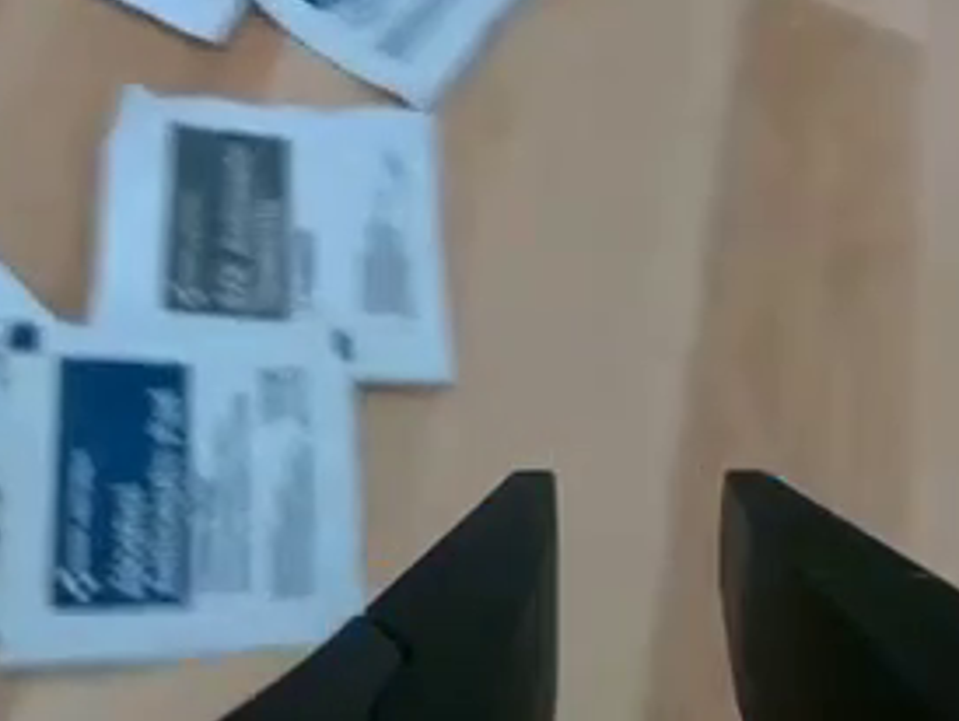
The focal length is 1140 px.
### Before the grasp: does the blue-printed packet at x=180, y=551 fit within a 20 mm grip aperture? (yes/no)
No

